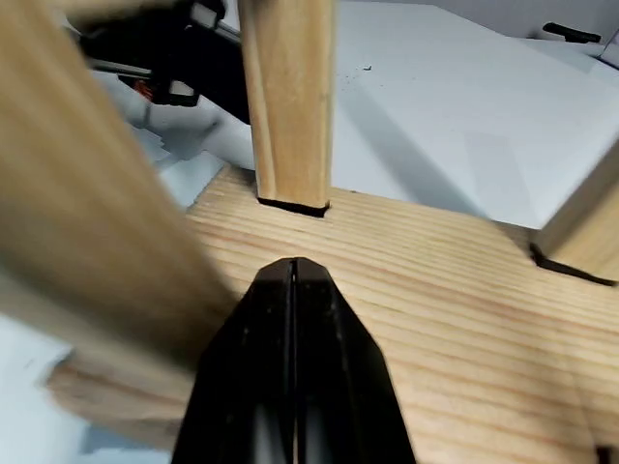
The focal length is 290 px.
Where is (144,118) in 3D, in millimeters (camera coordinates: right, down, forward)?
(-139, -114, 257)

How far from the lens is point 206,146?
0.24 m

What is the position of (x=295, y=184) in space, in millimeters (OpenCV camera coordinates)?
(-4, -33, 149)

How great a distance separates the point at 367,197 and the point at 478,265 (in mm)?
65

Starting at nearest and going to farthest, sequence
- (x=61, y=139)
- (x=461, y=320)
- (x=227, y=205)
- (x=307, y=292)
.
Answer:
(x=61, y=139) < (x=307, y=292) < (x=461, y=320) < (x=227, y=205)

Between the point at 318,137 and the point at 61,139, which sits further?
the point at 318,137

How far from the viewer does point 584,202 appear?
116 millimetres

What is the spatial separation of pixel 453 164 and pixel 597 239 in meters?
0.13

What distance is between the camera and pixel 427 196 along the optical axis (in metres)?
0.20

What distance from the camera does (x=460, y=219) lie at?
0.16 meters

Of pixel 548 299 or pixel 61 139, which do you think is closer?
pixel 61 139

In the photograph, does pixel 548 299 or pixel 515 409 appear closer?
pixel 515 409

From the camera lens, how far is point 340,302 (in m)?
0.07

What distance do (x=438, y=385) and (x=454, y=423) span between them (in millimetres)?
11

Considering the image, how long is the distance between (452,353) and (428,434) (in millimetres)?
29

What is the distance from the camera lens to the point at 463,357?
105 millimetres

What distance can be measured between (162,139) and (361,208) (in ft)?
0.58

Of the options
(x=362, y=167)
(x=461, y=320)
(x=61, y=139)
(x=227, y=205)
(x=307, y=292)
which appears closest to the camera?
(x=61, y=139)

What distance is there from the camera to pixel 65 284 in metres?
0.06

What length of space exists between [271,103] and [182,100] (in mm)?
107

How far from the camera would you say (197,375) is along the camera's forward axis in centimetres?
6.1

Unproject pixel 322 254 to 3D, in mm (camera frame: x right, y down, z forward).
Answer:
(9, 3, 135)

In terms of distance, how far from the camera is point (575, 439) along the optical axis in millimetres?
90
